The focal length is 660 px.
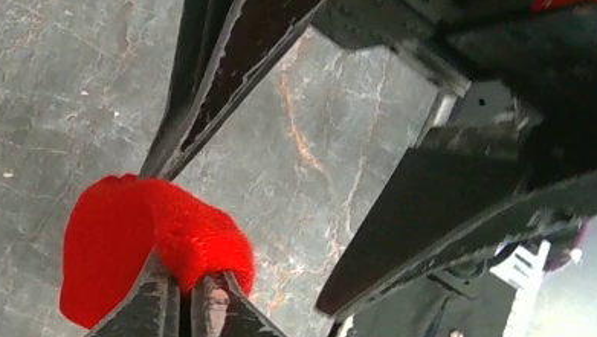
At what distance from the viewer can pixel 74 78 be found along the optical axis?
0.407 m

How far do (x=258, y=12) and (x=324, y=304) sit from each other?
0.363 feet

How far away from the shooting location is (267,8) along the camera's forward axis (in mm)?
154

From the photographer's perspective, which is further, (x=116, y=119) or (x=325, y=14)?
(x=116, y=119)

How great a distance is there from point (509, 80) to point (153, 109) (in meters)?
0.284

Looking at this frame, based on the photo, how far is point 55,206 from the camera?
37.9cm

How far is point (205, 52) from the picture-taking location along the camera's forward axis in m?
0.191

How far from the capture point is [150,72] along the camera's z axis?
17.09 inches

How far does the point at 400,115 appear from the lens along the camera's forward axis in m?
0.517

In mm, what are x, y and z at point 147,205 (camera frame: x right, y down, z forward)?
(-35, 8, 147)

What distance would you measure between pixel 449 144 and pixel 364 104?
0.928 feet

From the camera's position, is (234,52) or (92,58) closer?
(234,52)

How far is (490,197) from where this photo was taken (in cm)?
19.3

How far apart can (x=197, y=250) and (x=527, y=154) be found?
10.6 cm

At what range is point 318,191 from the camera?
0.464 metres

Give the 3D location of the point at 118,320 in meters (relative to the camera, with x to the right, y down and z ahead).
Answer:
(-0.026, 0.022, 0.094)

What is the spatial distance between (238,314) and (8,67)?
1.145 feet

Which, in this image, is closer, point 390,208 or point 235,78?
point 235,78

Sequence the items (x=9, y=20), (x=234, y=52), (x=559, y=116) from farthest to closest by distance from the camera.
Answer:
(x=9, y=20) > (x=559, y=116) > (x=234, y=52)

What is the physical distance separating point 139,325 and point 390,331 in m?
0.383

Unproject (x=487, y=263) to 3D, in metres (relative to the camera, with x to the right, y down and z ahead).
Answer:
(0.134, 0.068, 0.502)

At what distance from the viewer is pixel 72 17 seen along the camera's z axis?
0.419 m

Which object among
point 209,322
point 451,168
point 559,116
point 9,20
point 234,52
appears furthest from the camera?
point 9,20
